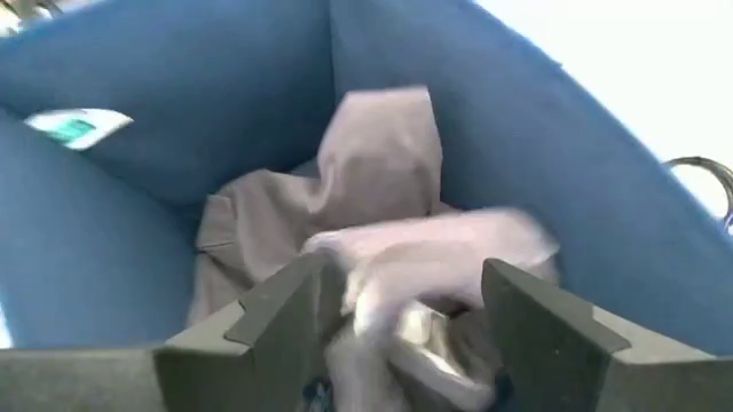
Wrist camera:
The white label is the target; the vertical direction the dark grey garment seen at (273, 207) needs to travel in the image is up.
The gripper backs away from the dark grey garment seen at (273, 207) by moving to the right.
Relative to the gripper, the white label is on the left.
